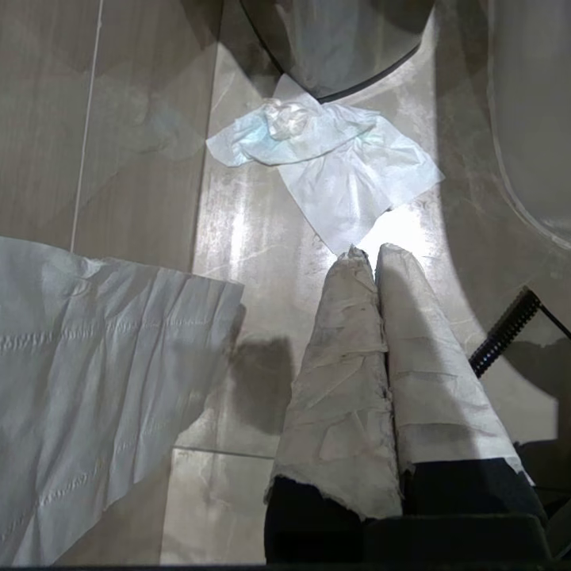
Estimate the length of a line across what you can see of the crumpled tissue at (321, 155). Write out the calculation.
True size: about 19.9 cm
Opposite edges: (260, 107), (391, 210)
Size in pixels = sqrt((391 - 260)^2 + (210 - 107)^2) = 167 px
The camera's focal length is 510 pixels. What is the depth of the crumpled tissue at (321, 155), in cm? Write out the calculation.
Distance from the camera = focal length * true size / size in pixels = 510 * 19.9 / 167 = 60.8 cm
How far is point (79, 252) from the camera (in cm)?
36.3
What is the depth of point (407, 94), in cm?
62.9
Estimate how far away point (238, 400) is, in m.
0.612
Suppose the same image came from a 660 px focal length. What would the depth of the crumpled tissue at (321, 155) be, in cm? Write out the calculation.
Distance from the camera = focal length * true size / size in pixels = 660 * 19.9 / 167 = 78.6 cm
